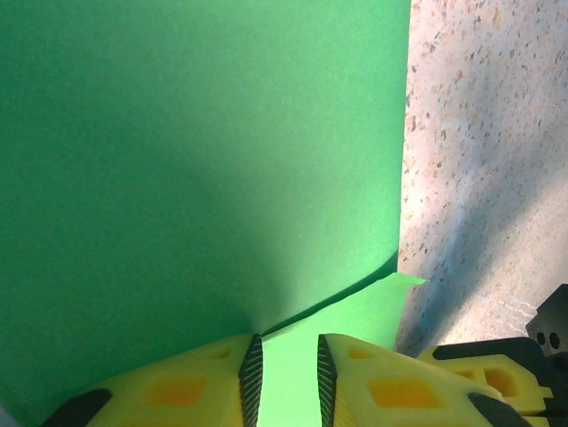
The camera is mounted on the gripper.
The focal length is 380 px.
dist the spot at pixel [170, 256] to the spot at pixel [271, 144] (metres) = 0.03
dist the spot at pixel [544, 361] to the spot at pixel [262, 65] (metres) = 0.14
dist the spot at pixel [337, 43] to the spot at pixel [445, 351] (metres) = 0.13
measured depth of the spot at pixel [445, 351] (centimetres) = 15
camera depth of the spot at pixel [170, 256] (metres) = 0.07
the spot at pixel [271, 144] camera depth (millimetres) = 77
